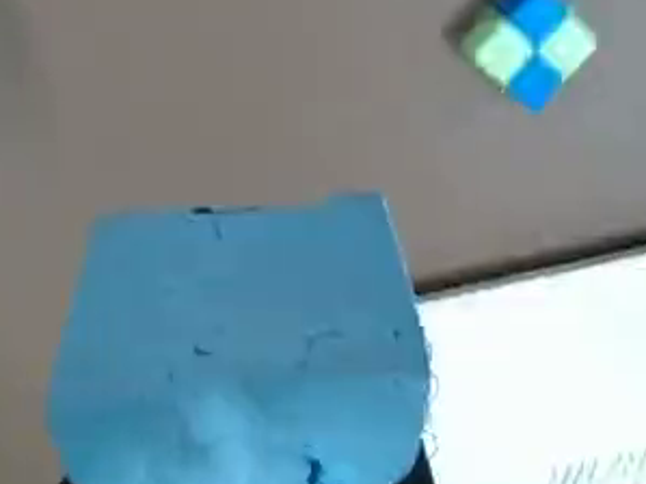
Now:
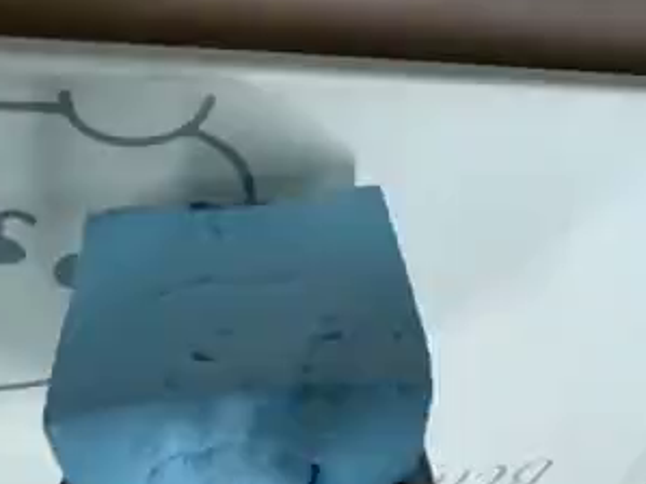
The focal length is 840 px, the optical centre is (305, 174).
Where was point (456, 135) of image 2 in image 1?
[502, 289]
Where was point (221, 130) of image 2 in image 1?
hidden
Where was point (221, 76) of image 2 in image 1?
hidden
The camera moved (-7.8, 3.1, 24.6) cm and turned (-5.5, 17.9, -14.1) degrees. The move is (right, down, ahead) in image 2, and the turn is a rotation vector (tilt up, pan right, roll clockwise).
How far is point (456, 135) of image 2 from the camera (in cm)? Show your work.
In image 1: (502, 289)
Lens distortion: small
With the camera's turn undone = (502, 289) rotated by (5.5, -17.9, 14.1) degrees = (215, 218)
Parallax in x = 215 - 456 = -241 px
Pixels from centre = 215 - 305 = -90 px
Depth = (focal length × move right - pixels from centre × move ahead) / parallax = (840 × (-7.8) - (-90) × 24.6) / (-241) = (-6552 - (-2214)) / (-241) = -4338 / (-241) = 18.0 cm
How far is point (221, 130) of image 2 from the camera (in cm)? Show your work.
In image 1: hidden, so can't triangulate
Depth ≈ 16.4 cm
